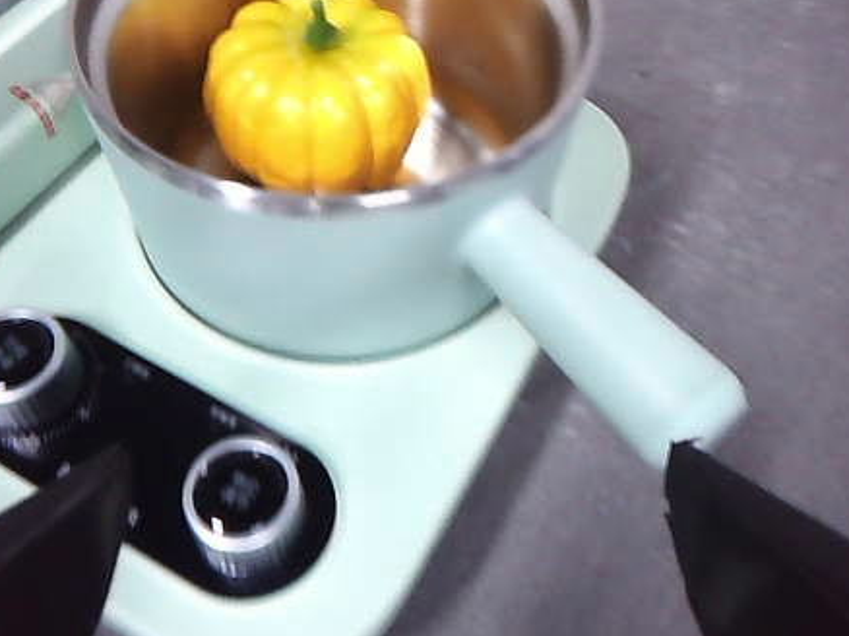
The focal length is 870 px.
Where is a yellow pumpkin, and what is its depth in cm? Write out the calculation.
Location: (316, 84)
Opposite edges: (204, 87), (428, 95)
Span in the image = √((428 − 204)² + (95 − 87)²) = 224 px
True span ≈ 7.9 cm
Distance = focal length × true span ÷ span in the image = 870 × 7.9 ÷ 224 = 30.7 cm
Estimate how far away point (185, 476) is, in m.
0.265
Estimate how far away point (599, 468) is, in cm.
33.2
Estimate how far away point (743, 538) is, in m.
0.096
